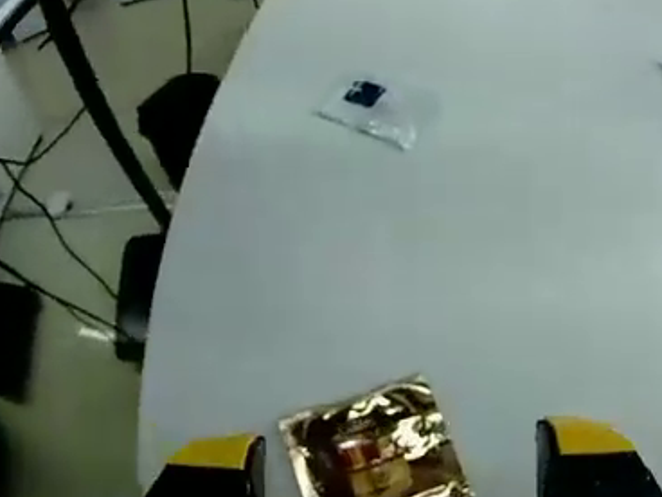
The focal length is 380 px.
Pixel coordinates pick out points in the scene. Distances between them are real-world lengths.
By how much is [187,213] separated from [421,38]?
0.221 meters

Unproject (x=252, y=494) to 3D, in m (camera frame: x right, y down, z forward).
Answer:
(-0.021, 0.057, 0.075)

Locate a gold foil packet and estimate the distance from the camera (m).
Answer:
[378,467], 0.130 m

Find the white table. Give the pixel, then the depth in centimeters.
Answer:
(533, 216), 18.1 centimeters

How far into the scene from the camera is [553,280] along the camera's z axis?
0.163 meters

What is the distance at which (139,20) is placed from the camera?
1812 millimetres

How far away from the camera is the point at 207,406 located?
14.7 centimetres

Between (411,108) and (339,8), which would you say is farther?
(339,8)

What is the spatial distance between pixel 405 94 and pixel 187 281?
0.172 m

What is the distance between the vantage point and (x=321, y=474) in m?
0.130

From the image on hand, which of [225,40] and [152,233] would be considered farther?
[225,40]

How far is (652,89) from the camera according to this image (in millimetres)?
249

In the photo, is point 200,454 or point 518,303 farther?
point 518,303

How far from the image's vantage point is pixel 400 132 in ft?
0.699

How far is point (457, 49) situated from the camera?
0.854 ft

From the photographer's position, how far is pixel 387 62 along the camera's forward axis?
0.251 meters

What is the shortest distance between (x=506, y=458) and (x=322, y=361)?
0.286ft

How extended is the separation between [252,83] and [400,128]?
4.30 inches

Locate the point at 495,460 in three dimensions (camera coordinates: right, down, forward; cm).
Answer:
(6.3, 8.7, 12.7)
